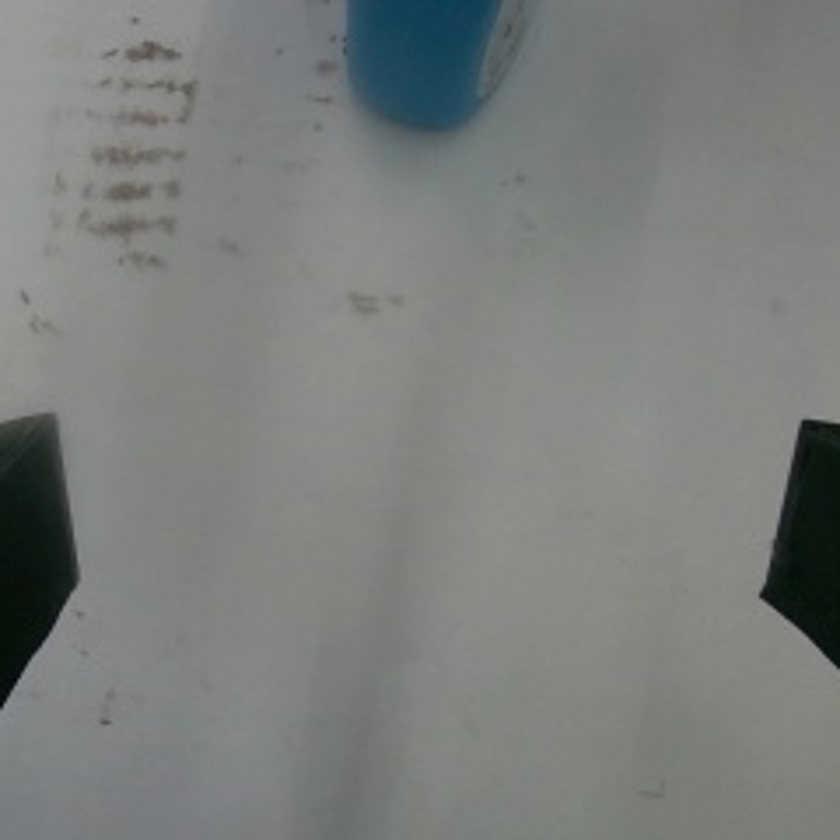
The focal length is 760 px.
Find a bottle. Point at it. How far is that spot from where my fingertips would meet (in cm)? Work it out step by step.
Where the fingertips would meet: pixel (408, 470), depth ≈ 11.4 cm
Bottle: pixel (432, 47), depth ≈ 19.1 cm
Forward = object depth - fingertip depth = 19.1 - 11.4 = 7.7 cm
Right of the fingertips ≈ 1.3 cm
Down from the fingertips ≈ -10.2 cm
Total distance = sqrt(forward^2 + right^2 + down^2) = sqrt(7.7^2 + 1.3^2 + (-10.2)^2) = 12.8 cm
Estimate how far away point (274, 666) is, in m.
0.222
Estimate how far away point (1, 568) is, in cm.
7.8
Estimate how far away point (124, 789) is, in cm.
22.0
